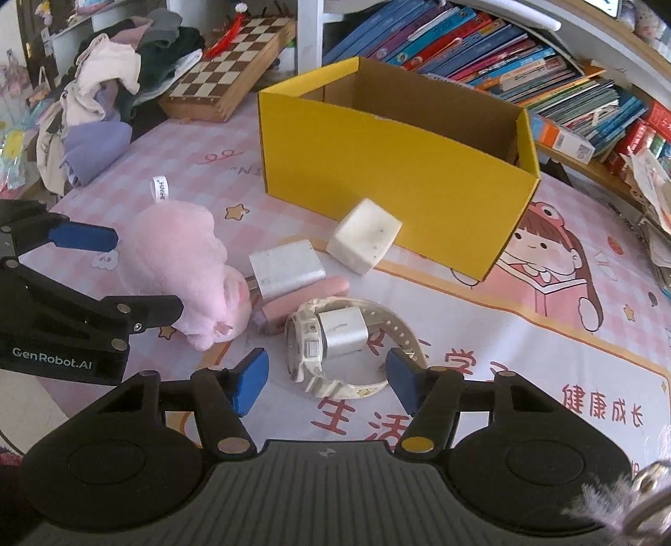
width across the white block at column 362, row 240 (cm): 4.3
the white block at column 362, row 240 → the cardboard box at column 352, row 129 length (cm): 8.7
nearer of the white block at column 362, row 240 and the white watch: white watch
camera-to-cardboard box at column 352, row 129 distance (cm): 22.1
